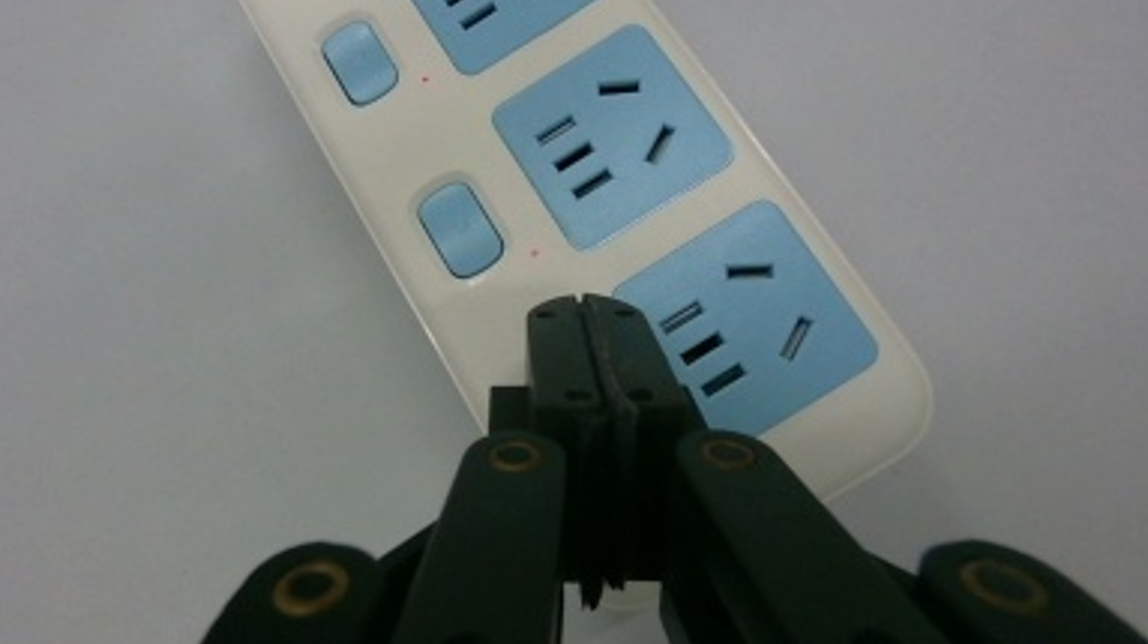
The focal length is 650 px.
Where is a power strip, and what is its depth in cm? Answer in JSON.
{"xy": [556, 169], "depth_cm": 12.1}
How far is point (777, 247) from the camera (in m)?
0.11
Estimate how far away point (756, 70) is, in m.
0.15
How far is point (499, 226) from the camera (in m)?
0.12
